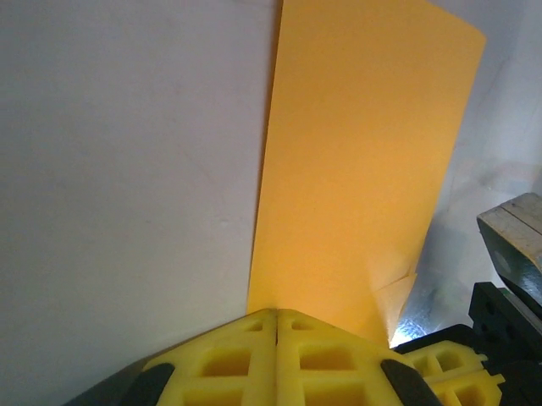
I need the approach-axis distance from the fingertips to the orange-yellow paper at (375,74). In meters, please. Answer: approximately 0.030 meters
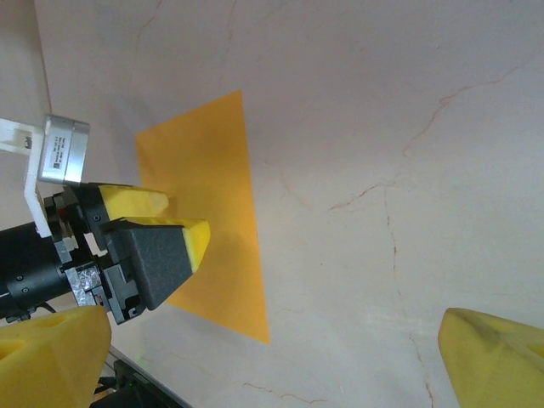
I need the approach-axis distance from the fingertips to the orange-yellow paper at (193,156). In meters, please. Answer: approximately 0.219 meters
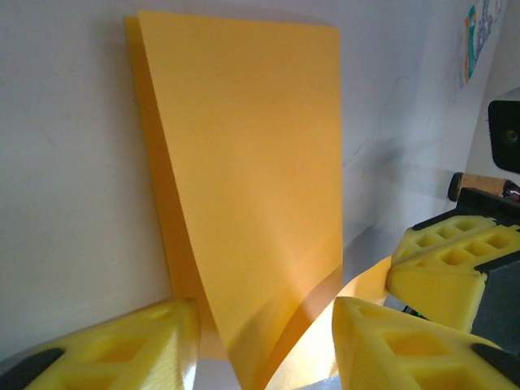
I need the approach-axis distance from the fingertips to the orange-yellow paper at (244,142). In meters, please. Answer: approximately 0.025 meters
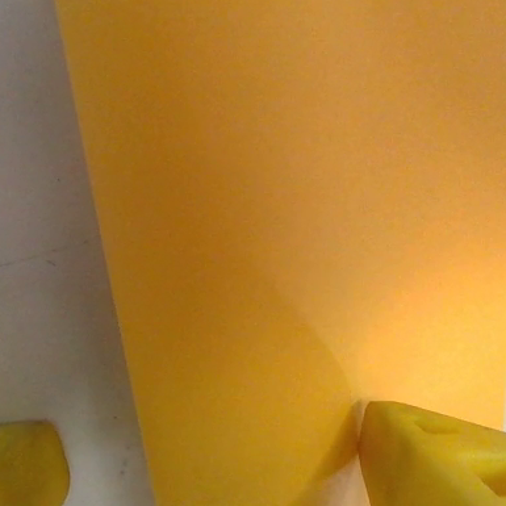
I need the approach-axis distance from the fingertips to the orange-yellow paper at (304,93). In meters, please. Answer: approximately 0.018 meters
